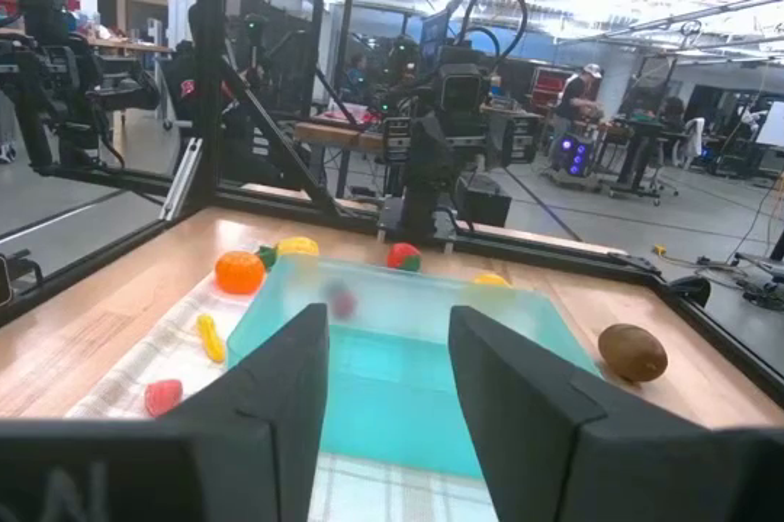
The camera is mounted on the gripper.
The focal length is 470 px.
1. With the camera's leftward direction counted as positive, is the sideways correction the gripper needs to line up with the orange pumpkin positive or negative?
positive
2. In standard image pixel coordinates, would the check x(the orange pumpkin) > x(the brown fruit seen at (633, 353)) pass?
no
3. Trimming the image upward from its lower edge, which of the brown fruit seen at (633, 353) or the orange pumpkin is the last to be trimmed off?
the orange pumpkin
